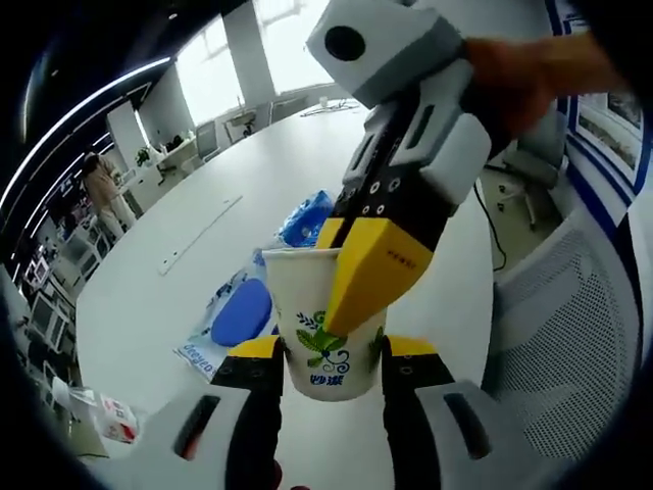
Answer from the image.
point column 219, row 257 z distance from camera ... 362 millimeters
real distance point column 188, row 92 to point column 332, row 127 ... 4140 millimeters
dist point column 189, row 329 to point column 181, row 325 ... 23 millimeters
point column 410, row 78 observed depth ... 80 millimeters
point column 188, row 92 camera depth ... 2686 millimeters
